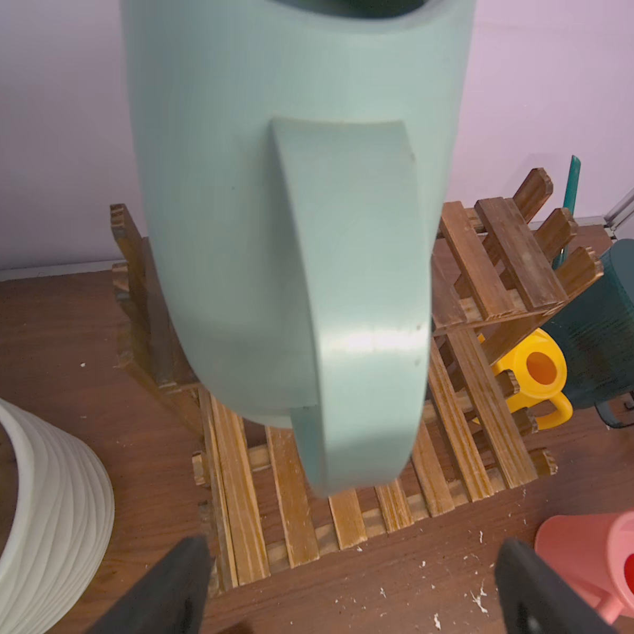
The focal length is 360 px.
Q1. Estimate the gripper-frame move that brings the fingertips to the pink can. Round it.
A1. 29 centimeters to the right, 27 centimeters down, 17 centimeters forward

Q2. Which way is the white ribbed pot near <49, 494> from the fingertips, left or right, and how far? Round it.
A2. 23 centimeters to the left

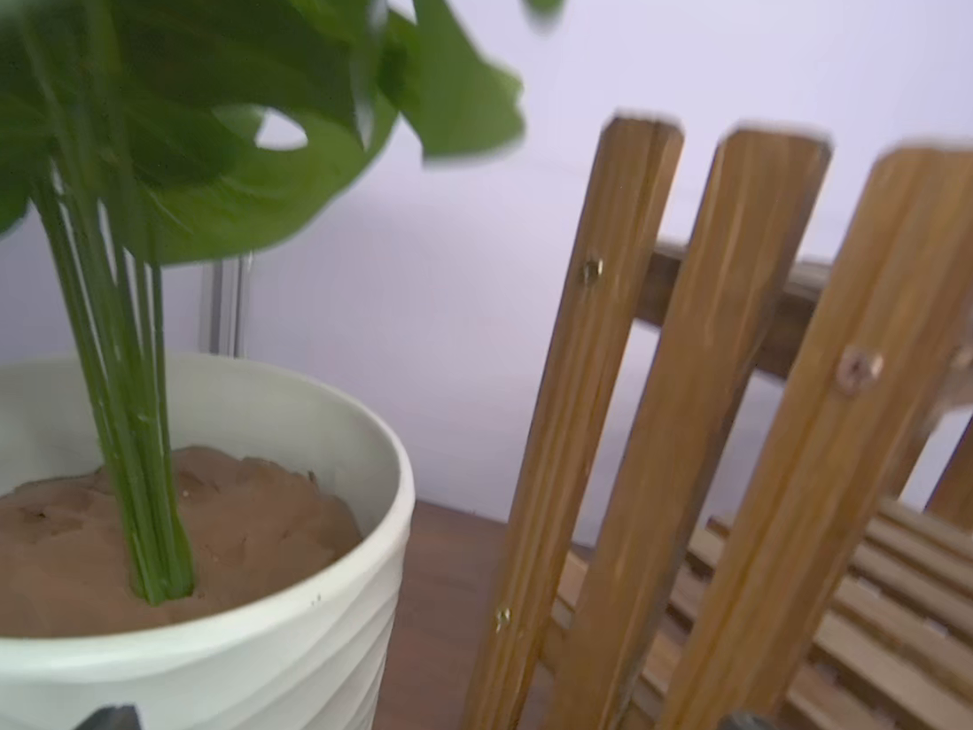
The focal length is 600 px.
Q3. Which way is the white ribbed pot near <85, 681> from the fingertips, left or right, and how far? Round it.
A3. 8 centimeters to the left

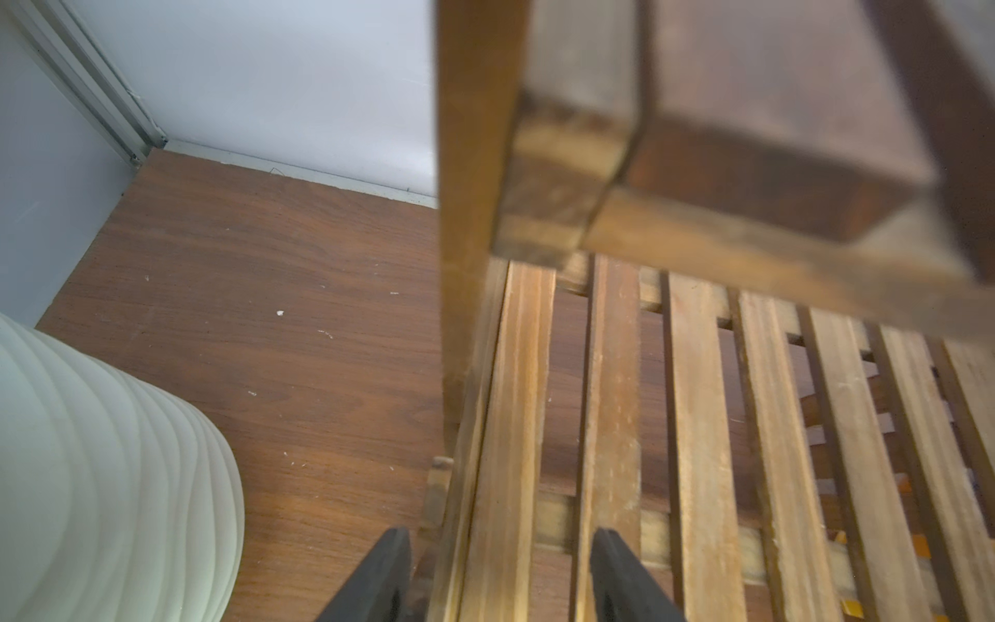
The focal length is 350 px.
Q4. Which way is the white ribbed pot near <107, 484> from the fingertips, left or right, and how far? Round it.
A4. 13 centimeters to the left

